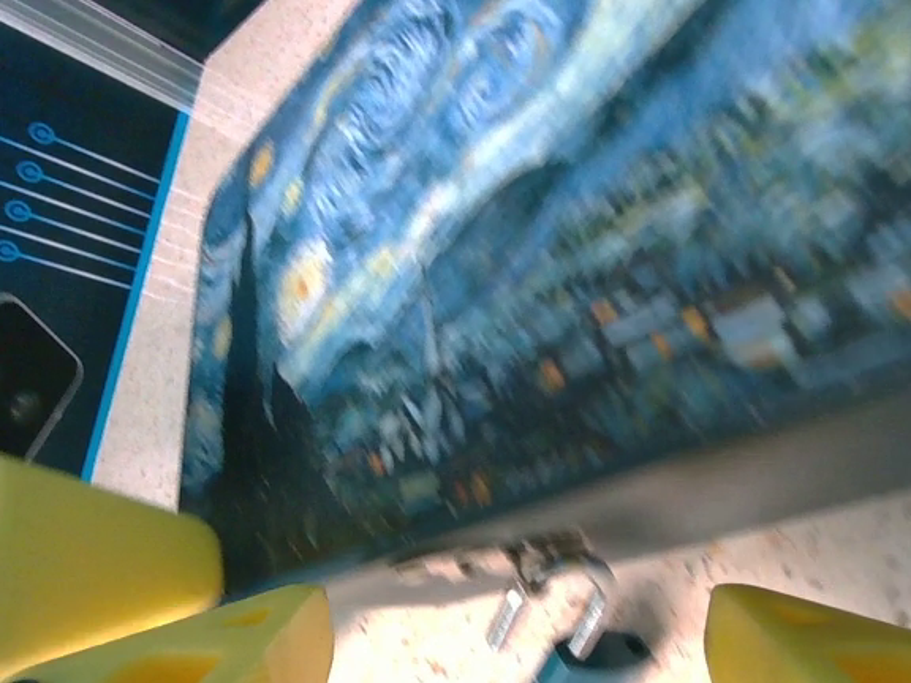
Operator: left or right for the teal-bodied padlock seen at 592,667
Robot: Right.
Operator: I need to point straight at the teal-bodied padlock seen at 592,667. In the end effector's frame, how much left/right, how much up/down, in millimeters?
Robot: Right: 15 mm, then down: 32 mm.
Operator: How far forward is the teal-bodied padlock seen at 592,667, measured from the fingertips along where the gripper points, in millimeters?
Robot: 16 mm.
